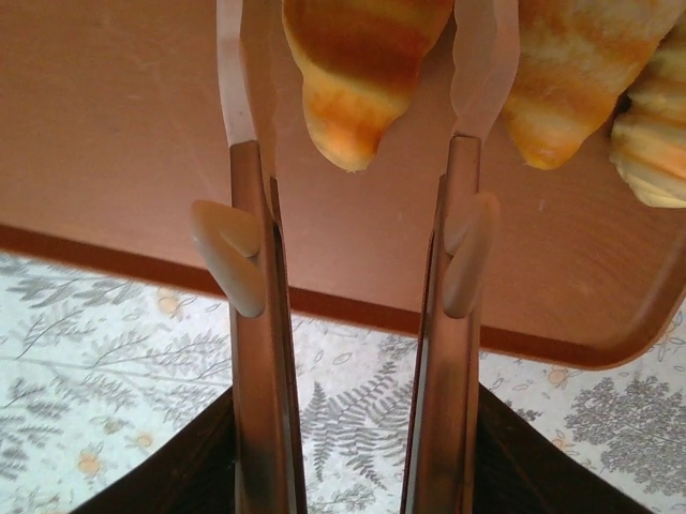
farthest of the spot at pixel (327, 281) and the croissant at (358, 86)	spot at pixel (327, 281)
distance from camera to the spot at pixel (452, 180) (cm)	8.6
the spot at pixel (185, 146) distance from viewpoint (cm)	19.1
